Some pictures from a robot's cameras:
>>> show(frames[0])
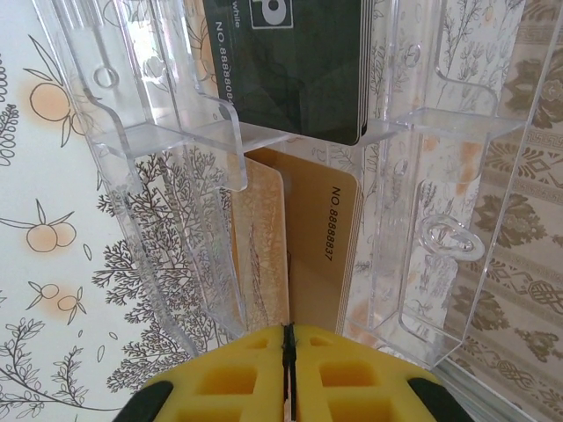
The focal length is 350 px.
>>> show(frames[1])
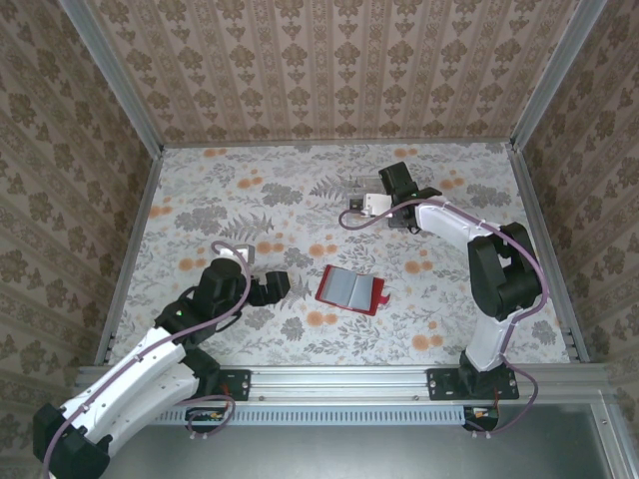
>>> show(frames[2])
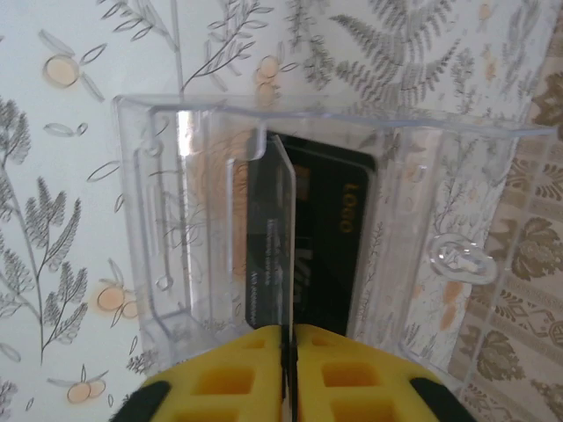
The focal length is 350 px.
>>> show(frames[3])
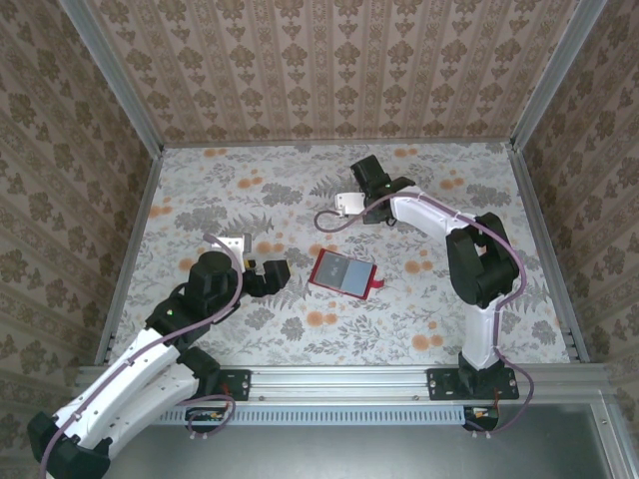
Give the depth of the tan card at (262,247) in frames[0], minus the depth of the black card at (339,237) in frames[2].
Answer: 0.025 m
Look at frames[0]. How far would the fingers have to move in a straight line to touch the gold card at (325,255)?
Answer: about 0.033 m
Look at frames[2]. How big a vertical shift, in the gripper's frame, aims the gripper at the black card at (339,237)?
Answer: up: 0.021 m
